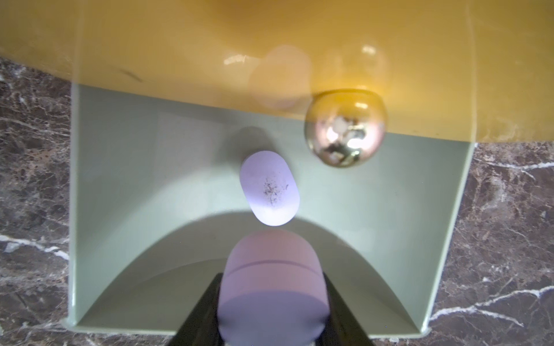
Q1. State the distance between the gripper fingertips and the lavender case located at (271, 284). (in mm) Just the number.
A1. 33

